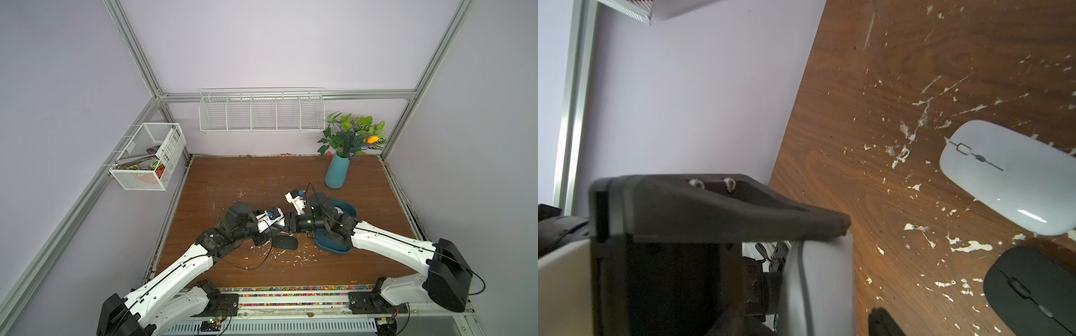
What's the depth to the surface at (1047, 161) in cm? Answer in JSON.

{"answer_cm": 18.5}

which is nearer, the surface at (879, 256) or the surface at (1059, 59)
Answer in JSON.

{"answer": "surface at (1059, 59)"}

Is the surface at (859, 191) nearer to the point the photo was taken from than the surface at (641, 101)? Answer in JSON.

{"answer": true}

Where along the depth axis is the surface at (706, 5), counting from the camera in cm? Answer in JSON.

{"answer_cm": 47.9}

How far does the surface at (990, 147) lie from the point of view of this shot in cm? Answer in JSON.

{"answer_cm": 21.2}

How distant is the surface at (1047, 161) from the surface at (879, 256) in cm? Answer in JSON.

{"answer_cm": 18.1}

